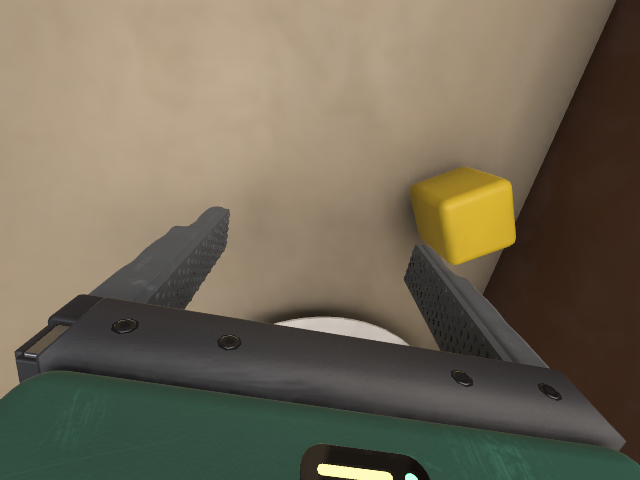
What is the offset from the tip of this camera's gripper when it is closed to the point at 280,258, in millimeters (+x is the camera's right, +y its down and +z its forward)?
(-31, 11, 67)

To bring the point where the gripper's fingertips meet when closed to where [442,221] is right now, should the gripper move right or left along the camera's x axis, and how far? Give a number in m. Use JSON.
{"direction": "right", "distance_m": 0.076}

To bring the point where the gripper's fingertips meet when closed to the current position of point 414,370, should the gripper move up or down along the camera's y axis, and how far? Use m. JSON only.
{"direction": "down", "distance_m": 0.025}

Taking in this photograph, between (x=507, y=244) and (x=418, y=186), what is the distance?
0.069 meters

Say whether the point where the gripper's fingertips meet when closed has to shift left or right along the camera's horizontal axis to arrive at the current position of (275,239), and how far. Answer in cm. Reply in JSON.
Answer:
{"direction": "left", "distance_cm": 3.4}

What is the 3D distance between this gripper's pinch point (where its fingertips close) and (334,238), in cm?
6.8

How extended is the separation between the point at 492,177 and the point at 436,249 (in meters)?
0.058

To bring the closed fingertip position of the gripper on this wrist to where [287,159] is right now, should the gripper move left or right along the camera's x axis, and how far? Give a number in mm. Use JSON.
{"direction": "left", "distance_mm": 23}

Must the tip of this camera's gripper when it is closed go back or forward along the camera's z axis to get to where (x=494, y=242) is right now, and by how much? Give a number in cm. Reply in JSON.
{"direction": "forward", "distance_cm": 2.2}

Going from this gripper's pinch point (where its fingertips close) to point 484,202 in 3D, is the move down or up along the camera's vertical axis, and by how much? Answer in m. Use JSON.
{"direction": "up", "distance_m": 0.026}

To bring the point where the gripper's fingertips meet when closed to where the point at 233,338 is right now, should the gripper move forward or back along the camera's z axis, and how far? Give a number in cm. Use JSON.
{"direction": "back", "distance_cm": 11.9}

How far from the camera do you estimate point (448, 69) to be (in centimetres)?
21.6

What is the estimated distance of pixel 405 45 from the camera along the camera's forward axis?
0.207m

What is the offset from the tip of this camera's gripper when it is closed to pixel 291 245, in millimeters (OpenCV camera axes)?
(-22, 1, 64)

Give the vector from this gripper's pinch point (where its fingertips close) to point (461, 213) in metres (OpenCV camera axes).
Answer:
(0.086, -0.020, 0.011)

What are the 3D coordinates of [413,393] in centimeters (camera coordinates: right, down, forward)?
(1.8, 3.0, 6.3)

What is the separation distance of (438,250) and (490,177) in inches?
2.24

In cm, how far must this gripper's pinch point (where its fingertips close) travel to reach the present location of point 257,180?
7.6

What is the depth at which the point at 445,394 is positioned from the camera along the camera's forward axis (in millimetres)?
65

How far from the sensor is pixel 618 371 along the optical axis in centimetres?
18.0
